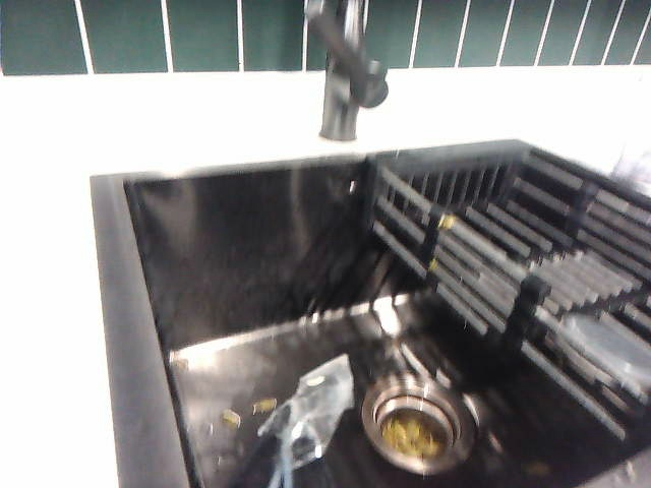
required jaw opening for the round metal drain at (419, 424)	111 mm.
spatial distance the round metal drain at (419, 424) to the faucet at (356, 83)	347 mm.
